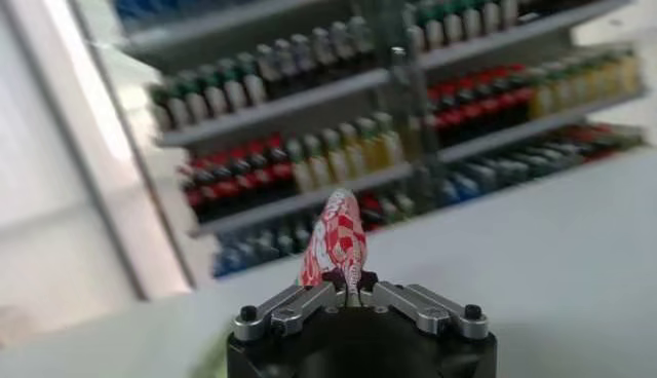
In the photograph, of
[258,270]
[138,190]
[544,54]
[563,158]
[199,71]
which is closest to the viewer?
[258,270]

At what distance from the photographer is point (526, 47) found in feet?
5.15

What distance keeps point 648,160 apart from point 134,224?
2.09m

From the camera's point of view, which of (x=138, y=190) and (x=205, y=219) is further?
(x=138, y=190)

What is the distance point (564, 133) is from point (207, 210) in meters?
1.53

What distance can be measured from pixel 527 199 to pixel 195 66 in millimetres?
1412

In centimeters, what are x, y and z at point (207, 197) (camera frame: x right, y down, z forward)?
(-45.4, 1.2, 127.2)

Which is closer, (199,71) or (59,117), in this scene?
(199,71)

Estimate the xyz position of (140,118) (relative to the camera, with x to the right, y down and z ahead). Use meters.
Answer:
(-0.934, -0.376, 1.668)

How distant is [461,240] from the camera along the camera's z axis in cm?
48.5

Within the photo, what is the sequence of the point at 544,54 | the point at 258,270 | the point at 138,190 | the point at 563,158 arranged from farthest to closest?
the point at 138,190
the point at 544,54
the point at 563,158
the point at 258,270

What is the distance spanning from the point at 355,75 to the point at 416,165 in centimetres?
40.2

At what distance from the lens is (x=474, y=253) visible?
1.465 feet

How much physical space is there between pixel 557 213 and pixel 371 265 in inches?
10.92

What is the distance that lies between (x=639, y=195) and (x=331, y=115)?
1211 mm

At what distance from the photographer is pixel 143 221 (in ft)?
6.12

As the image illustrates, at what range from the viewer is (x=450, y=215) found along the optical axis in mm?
572

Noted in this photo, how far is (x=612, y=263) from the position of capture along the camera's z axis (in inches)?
13.95

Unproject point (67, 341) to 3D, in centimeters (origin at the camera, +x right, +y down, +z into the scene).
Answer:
(-42.0, 23.5, 53.9)

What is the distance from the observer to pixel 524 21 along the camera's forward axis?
4.177 feet

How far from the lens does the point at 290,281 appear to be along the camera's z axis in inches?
20.37

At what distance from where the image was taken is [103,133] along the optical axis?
175.0 centimetres

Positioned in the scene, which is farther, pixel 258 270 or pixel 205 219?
pixel 205 219
